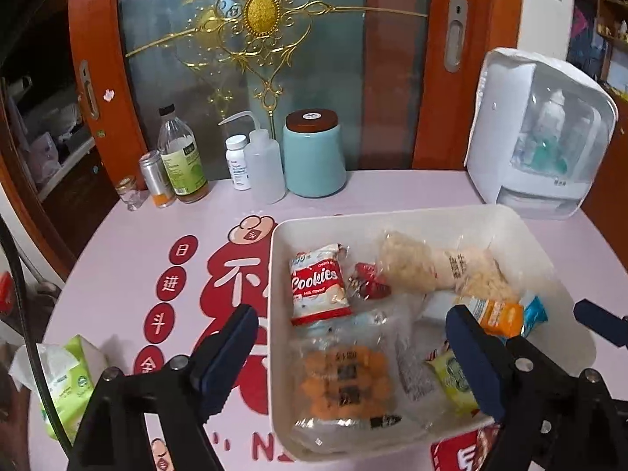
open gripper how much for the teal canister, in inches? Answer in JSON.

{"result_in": 3.9}

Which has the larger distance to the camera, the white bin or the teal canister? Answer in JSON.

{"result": "teal canister"}

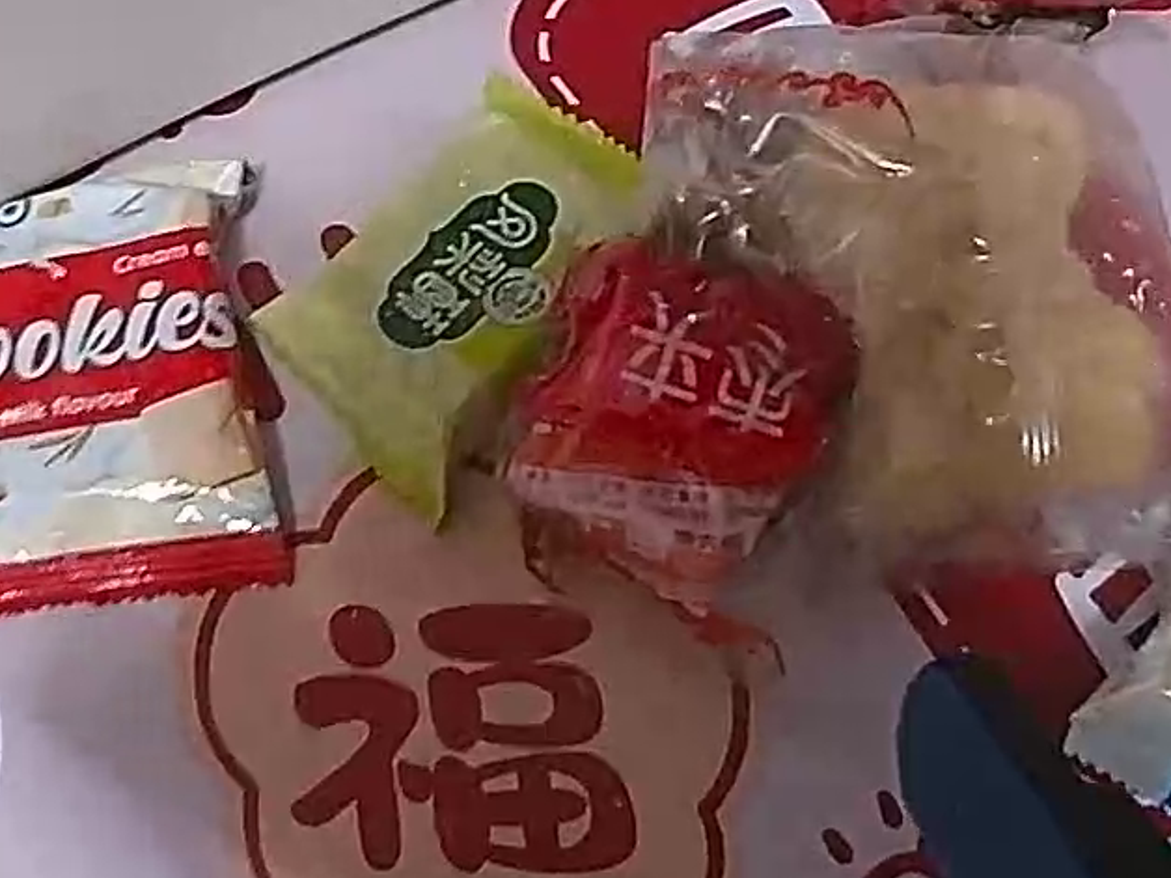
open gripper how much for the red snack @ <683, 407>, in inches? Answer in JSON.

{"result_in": 1.5}

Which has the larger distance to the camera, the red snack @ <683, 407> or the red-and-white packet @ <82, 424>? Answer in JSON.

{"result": "red-and-white packet"}

